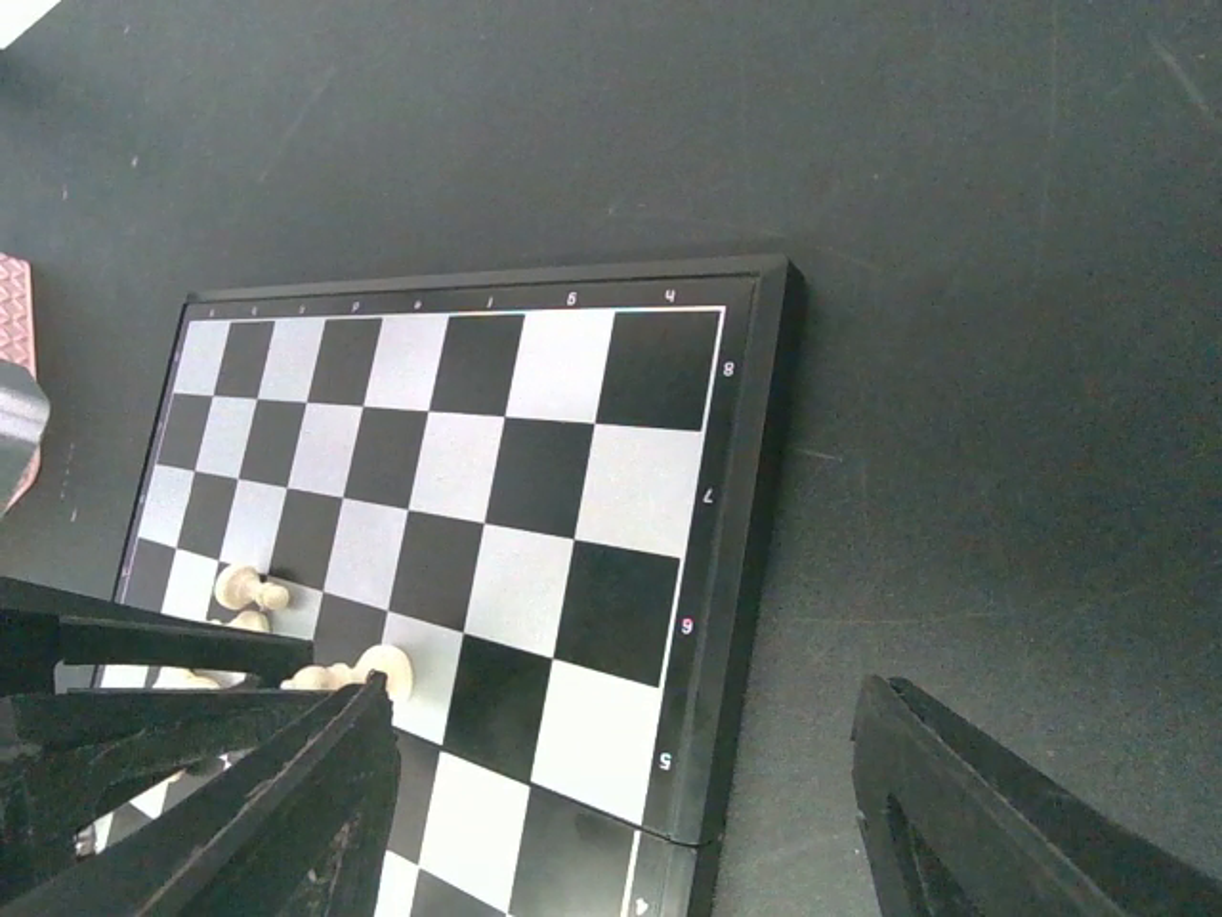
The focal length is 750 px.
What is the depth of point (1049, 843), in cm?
5.5
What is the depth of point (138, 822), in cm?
27.7
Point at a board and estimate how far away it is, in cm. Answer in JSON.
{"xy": [503, 476], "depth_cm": 21.5}
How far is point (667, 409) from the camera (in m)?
0.192
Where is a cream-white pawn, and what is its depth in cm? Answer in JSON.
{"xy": [239, 583], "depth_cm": 25.2}
